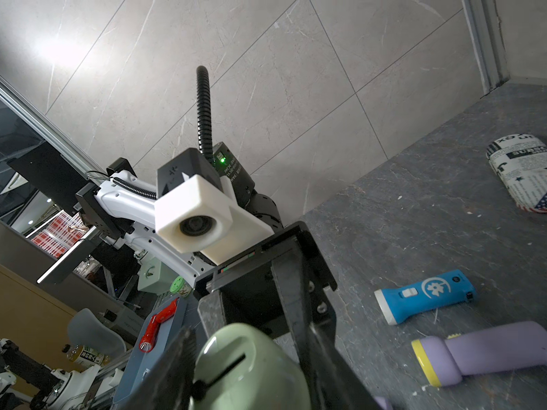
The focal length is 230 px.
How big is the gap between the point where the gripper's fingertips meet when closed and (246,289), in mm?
69

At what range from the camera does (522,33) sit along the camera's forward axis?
0.522 metres

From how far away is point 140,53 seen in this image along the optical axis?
1.804 feet

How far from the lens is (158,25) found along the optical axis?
529mm

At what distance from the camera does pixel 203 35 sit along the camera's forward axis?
0.547 metres

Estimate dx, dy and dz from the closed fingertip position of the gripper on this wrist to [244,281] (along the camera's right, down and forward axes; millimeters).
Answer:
(-13, -1, 64)

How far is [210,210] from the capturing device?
0.113 meters

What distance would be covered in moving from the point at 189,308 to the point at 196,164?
2.361 ft

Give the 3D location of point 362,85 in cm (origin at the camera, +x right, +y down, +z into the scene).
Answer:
(23.0, -29.3, 62.7)

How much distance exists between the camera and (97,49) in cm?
53.9

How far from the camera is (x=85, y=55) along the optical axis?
543mm

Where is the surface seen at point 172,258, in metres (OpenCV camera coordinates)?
(-0.199, 0.097, 0.435)

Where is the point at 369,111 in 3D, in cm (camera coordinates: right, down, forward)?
(26.0, -24.0, 65.9)

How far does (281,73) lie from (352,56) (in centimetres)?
18.1

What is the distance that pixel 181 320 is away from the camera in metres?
0.684

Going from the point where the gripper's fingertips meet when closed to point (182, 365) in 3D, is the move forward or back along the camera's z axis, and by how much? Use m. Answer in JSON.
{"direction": "back", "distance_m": 0.024}

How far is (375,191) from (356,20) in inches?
15.00

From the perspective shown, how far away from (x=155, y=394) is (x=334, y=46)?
0.690m

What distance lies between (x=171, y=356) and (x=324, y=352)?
0.051 metres

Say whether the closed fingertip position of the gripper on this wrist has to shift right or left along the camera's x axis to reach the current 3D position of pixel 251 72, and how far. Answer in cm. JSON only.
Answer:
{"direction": "left", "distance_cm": 5.3}

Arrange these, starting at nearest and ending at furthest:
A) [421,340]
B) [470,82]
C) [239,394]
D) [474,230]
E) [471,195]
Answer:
[239,394] < [421,340] < [474,230] < [471,195] < [470,82]

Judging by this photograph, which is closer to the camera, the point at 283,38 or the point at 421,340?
the point at 421,340

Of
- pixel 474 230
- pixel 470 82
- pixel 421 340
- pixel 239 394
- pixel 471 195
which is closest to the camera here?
pixel 239 394

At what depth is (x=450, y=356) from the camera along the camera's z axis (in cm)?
27.9

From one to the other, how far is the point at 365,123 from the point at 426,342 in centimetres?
53.5

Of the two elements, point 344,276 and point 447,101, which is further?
point 447,101
